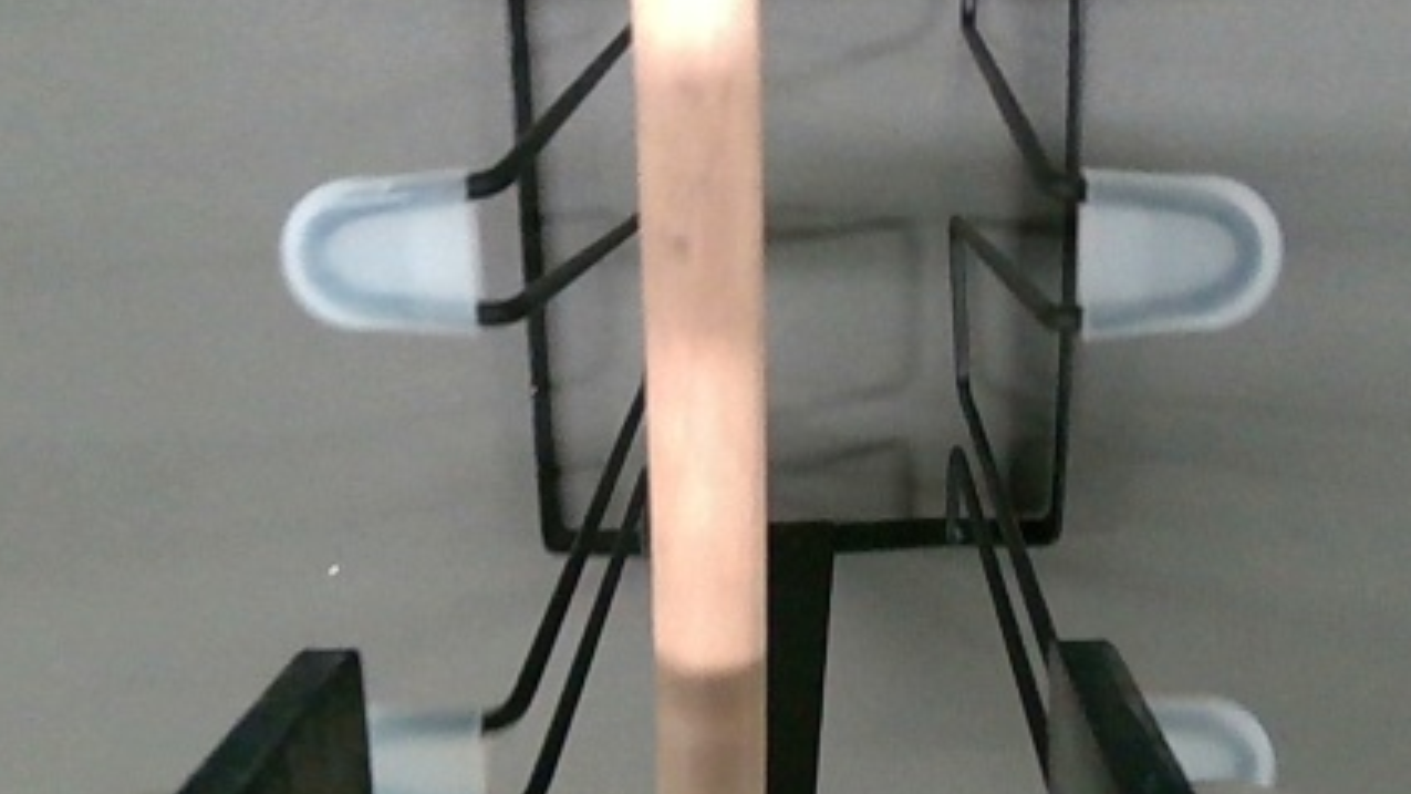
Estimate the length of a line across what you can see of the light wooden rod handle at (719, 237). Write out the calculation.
Physical span ~ 1.3 cm
Edges: (643, 240), (763, 236)
Span in the image = sqrt((763 - 643)**2 + (240 - 236)**2) = 120 px
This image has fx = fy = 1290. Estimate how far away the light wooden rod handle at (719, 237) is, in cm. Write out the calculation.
Distance from the camera = focal length * physical span / span in the image = 1290 * 1.3 / 120 = 14.0 cm
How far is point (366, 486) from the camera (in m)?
0.34
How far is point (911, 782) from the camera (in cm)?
35.0
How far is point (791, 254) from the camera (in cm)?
31.6
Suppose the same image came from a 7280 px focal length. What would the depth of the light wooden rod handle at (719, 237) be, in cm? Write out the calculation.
Distance from the camera = focal length * physical span / span in the image = 7280 * 1.3 / 120 = 78.9 cm
